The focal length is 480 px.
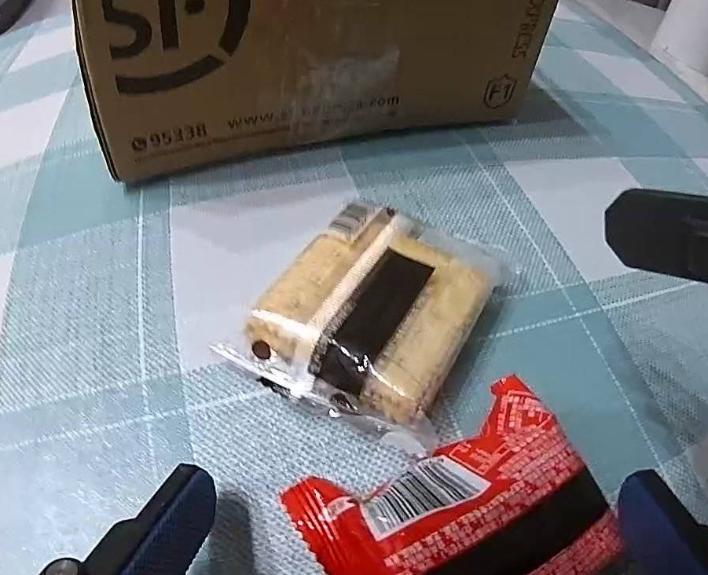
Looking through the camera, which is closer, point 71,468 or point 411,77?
point 71,468

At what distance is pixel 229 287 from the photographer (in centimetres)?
16.7

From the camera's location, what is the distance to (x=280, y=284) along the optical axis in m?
0.145

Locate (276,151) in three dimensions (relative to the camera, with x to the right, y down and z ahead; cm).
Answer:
(-3.7, -6.3, 21.8)

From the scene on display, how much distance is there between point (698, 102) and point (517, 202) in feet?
0.956

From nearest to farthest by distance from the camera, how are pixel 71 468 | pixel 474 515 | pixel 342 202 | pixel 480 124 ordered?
pixel 474 515, pixel 71 468, pixel 342 202, pixel 480 124

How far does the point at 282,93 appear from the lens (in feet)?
0.640

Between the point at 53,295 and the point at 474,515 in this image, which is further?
the point at 53,295

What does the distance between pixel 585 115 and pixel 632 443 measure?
21.6 centimetres

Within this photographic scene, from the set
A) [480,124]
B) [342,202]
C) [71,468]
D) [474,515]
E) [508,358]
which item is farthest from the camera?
[480,124]

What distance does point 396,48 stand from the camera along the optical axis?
0.648 ft

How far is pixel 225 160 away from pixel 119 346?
0.331 ft

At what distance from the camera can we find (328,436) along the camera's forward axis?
136mm

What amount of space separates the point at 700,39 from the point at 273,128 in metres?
1.078

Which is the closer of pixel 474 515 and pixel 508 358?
pixel 474 515

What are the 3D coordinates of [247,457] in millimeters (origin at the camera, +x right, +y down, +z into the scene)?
(-31, 48, 130)

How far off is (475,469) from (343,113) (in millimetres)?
166

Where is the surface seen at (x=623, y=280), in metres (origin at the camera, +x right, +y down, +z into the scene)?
(0.112, -0.005, 0.182)

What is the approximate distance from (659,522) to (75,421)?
164mm

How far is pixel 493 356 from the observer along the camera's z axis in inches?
6.11

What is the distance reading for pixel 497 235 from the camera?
0.191 metres

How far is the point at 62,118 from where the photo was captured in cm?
24.2

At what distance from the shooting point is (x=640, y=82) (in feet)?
1.061
